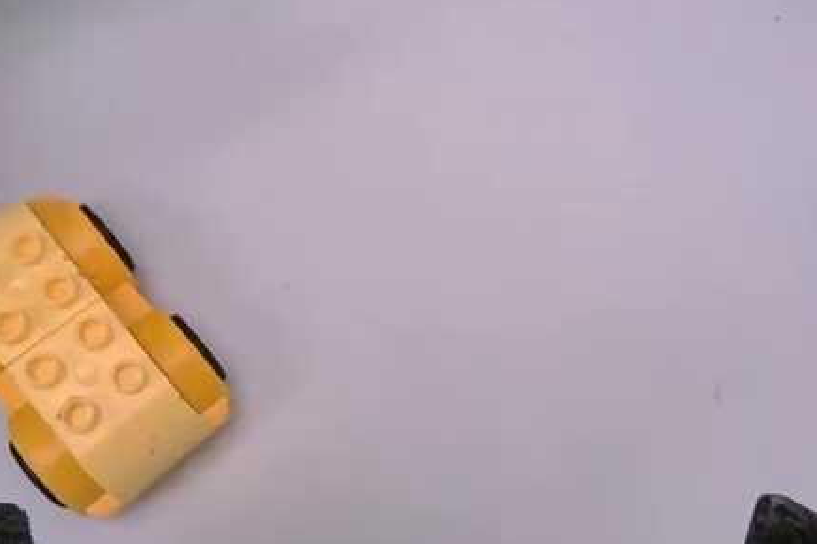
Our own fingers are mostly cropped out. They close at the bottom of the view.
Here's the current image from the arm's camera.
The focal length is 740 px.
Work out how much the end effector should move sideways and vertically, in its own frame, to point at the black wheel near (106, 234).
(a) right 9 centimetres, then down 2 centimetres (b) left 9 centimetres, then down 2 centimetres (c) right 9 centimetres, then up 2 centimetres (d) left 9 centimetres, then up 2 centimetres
(b) left 9 centimetres, then down 2 centimetres
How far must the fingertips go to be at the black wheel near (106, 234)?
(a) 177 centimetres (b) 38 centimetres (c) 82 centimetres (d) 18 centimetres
(d) 18 centimetres
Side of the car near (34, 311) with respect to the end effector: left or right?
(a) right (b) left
(b) left
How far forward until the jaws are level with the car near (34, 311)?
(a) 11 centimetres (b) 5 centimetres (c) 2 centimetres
(a) 11 centimetres
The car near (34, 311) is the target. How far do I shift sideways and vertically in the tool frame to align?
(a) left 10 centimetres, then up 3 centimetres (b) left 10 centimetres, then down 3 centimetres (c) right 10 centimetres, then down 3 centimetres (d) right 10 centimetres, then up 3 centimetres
(b) left 10 centimetres, then down 3 centimetres
